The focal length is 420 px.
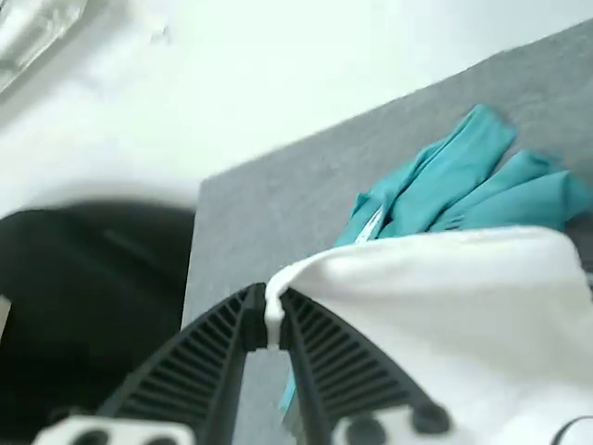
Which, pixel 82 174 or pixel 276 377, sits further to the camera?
pixel 82 174

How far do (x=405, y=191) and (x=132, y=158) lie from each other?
15.13 inches

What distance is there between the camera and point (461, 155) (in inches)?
12.93

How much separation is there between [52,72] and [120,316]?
0.344m

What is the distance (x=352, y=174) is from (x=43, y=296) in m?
0.523

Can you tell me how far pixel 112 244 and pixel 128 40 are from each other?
1.195 ft

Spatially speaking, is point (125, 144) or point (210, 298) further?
point (125, 144)

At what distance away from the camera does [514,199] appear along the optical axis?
27.6 centimetres

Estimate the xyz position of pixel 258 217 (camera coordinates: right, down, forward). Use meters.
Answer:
(-0.044, -0.007, 0.490)

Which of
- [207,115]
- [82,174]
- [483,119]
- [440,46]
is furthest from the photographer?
[82,174]

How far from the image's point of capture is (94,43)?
0.399 metres

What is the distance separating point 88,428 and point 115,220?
688 mm

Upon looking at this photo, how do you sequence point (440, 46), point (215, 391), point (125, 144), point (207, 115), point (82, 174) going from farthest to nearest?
point (82, 174)
point (125, 144)
point (207, 115)
point (440, 46)
point (215, 391)

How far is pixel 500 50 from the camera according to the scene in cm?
37.6

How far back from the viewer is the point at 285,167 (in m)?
0.495

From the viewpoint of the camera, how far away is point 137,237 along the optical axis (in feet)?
2.309

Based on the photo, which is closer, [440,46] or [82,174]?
[440,46]

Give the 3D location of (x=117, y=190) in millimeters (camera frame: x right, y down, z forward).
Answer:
(-272, -51, 640)

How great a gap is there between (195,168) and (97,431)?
52.3 cm

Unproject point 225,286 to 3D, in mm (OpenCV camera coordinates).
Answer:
(-80, 73, 480)

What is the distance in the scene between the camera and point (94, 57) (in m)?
0.416

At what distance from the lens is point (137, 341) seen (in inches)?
23.97

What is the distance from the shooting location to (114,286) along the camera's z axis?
0.621 meters
